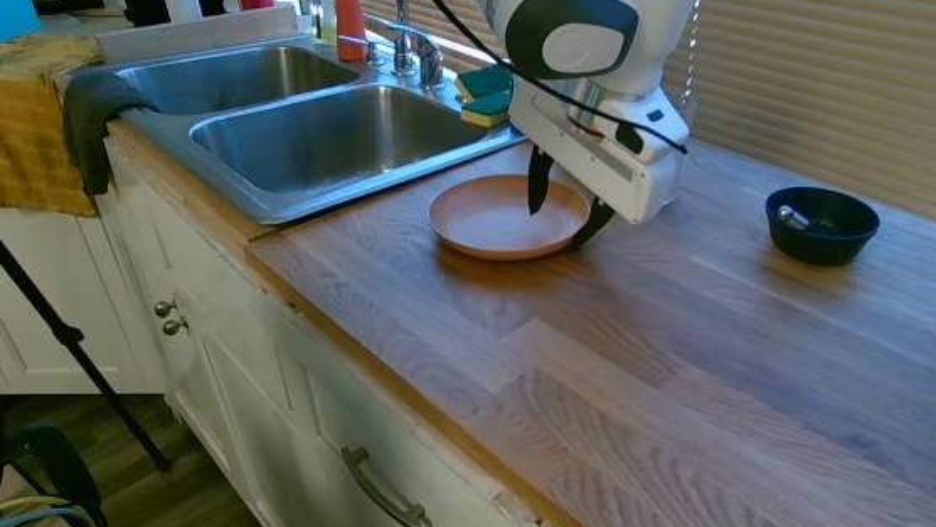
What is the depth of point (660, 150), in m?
0.596
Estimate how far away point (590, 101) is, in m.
0.604
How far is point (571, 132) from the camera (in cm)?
67.3
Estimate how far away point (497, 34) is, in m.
0.533
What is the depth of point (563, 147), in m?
0.686
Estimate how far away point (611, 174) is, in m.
0.653
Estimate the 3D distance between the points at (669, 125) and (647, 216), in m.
0.089
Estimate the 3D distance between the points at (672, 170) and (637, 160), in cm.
4.1
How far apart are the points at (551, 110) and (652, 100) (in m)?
0.115
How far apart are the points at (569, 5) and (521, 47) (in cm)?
4.9
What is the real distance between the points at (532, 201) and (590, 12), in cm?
29.6
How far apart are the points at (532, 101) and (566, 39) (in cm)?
18.6
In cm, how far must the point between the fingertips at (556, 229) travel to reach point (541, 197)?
4.1
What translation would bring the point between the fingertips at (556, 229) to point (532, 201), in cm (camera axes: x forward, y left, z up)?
-0.6, 2.7, 3.3
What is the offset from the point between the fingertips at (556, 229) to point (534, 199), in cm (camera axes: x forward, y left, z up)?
-0.9, 2.5, 3.4
